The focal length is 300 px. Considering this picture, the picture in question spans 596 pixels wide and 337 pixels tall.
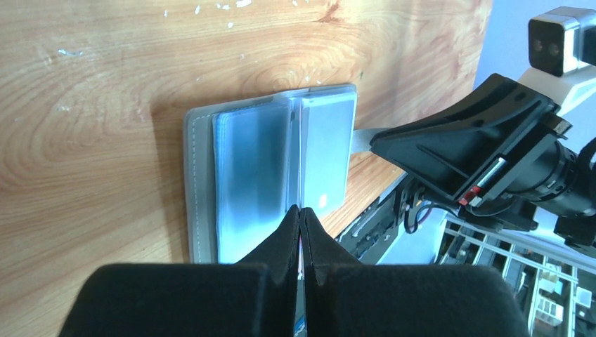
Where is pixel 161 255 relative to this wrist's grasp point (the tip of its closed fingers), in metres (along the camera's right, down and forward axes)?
(-0.071, 0.024, 0.003)

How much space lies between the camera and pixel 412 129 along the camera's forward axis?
0.844ft

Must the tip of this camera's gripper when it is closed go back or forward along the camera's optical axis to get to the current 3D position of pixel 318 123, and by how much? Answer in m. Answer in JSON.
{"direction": "forward", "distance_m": 0.050}

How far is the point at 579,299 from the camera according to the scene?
387.3 cm

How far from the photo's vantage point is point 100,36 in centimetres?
10.6

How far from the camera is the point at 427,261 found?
77.5cm

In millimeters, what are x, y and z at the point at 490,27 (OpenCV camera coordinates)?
(365, -281, 584)

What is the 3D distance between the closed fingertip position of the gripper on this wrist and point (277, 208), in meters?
0.046

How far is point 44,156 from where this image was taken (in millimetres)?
103

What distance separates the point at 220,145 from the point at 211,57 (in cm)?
4.3

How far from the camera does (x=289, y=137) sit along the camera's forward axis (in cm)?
18.3

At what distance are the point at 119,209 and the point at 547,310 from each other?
5271 millimetres

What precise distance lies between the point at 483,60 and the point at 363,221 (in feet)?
1.617

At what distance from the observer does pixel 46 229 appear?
0.362ft

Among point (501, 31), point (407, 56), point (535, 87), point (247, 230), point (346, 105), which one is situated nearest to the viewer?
point (247, 230)

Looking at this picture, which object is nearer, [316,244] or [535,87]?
[316,244]

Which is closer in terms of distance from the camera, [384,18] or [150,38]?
[150,38]

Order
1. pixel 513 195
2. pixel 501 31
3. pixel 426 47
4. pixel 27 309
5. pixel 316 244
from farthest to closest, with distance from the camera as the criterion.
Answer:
1. pixel 501 31
2. pixel 426 47
3. pixel 513 195
4. pixel 27 309
5. pixel 316 244

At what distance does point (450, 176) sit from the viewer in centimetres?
26.0

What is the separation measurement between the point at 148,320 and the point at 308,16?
0.191m

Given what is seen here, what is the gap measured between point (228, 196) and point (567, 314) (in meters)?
5.255

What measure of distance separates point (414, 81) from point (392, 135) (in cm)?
13.7

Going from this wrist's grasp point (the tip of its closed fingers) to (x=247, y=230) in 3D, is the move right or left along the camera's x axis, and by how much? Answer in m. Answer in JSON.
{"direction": "left", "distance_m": 0.031}

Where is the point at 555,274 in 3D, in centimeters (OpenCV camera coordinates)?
(350.7, 142.5, 416.9)

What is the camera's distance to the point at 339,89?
223mm

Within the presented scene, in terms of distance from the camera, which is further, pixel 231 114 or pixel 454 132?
pixel 454 132

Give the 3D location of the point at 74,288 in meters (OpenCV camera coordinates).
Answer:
(-0.095, 0.048, 0.124)
